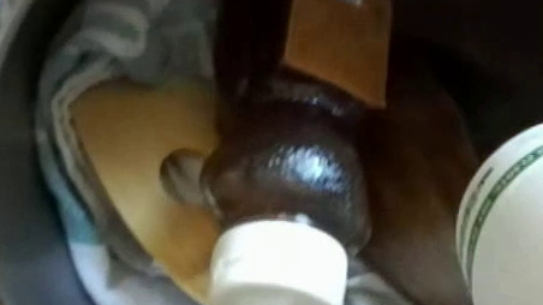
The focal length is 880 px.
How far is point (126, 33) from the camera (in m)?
0.278
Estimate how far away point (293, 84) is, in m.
0.267
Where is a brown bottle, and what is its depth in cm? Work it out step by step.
Position in the image: (305, 19)
Opposite edges: (219, 114), (362, 130)
Size in the image = sqrt((362 - 219)**2 + (130 - 114)**2) = 144 px
True size ~ 4.5 cm
Distance = focal length * true size / size in the image = 880 * 4.5 / 144 = 27.5 cm
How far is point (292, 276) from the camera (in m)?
0.245
